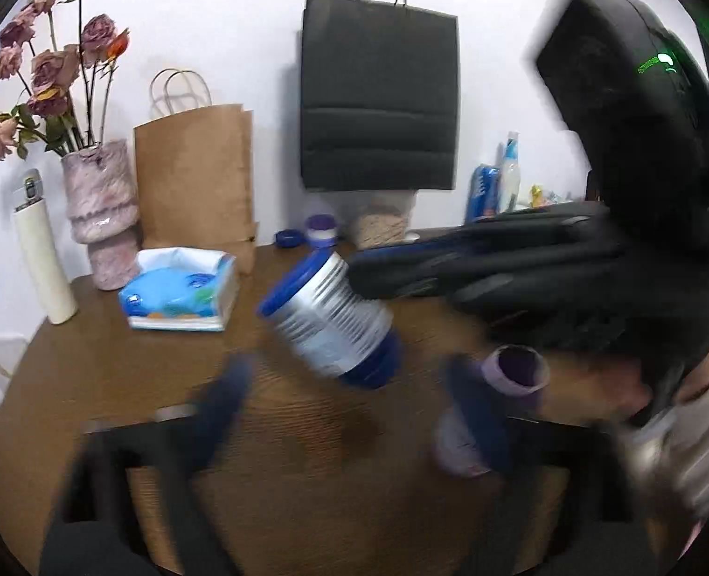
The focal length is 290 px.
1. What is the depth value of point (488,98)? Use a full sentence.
Point (488,98) sits 0.519 m from the camera.
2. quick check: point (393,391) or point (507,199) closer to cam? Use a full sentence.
Weighing point (393,391) against point (507,199) for camera distance, the nearer is point (393,391).
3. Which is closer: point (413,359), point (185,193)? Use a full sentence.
Weighing point (413,359) against point (185,193) for camera distance, the nearer is point (413,359).
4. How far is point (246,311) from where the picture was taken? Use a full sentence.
The camera sees point (246,311) at a depth of 0.345 m.
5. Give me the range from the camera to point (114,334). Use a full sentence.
Point (114,334) lies at roughly 0.272 m from the camera.
